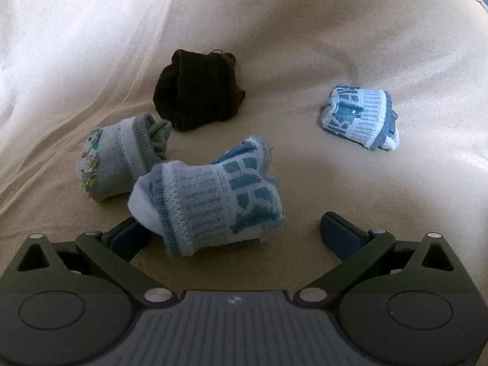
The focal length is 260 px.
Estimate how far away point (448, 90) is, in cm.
19.9
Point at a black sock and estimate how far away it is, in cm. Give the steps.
Position in the image: (197, 93)
Endpoints: (152, 98), (235, 76)
Size in the image = √((235 − 152)² + (98 − 76)²) = 86 px
Real size ≈ 8.6 cm
Depth = focal length × real size / size in the image = 260 × 8.6 / 86 = 26.0 cm
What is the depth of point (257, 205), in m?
0.136
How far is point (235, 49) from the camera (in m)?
0.267
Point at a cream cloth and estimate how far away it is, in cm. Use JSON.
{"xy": [312, 27], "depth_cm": 23.6}
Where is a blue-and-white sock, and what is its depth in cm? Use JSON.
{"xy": [208, 198], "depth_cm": 13.2}
